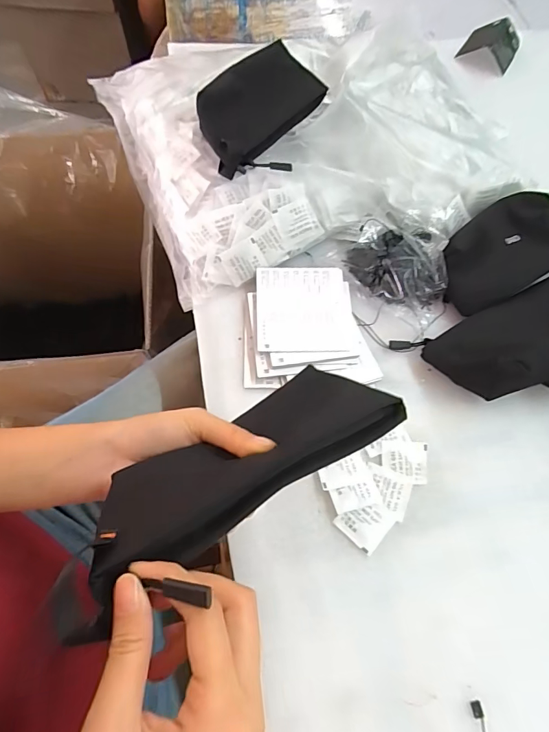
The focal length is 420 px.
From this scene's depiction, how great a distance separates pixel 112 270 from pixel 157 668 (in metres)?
1.02

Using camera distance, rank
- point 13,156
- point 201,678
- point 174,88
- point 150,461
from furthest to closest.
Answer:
point 13,156
point 174,88
point 150,461
point 201,678

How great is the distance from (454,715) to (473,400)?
10.26 inches

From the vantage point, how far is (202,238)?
0.45 m

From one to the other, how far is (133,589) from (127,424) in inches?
4.63

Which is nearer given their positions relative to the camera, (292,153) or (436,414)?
(436,414)

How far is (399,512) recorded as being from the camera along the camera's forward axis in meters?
0.37

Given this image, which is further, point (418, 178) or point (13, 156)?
point (13, 156)

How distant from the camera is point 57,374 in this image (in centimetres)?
61.2

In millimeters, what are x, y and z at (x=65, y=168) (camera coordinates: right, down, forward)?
(-412, -389, 824)

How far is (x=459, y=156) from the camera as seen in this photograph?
49.9cm

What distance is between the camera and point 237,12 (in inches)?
28.59

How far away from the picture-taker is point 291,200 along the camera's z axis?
1.463ft

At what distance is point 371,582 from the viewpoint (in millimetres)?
343

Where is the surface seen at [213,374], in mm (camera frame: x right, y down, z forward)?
(-61, 8, 419)

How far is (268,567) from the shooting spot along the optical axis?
34.0 centimetres

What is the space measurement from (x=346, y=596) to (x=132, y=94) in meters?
0.63

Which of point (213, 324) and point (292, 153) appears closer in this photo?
point (213, 324)

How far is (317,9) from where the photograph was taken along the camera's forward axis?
2.468 feet

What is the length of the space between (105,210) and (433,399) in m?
0.79

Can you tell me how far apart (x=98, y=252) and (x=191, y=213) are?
0.66 meters

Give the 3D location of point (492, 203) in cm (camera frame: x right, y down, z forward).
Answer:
(26.4, -19.7, 50.6)

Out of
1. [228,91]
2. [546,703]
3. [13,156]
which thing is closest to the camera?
[546,703]
